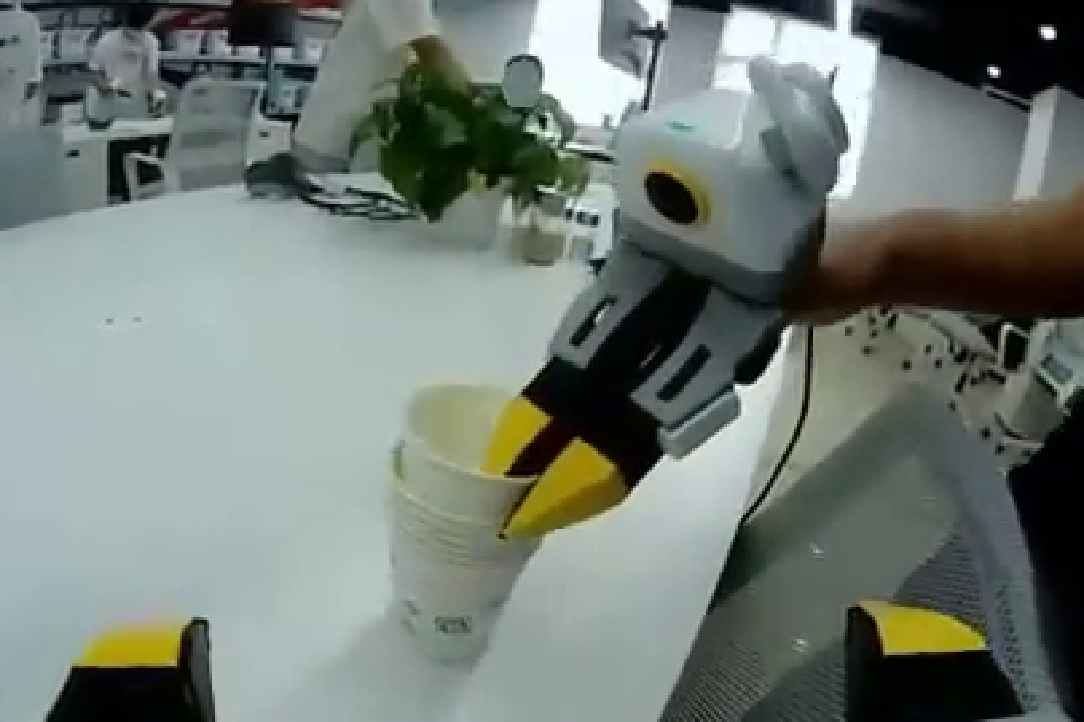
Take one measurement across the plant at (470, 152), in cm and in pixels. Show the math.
Actual span ≈ 22.6 cm
Opposite edges: (417, 211), (512, 108)
Span in pixels = √((512 − 417)² + (211 − 108)²) = 140 px
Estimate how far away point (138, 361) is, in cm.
44.5
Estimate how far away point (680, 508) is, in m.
0.410
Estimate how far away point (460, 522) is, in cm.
20.6
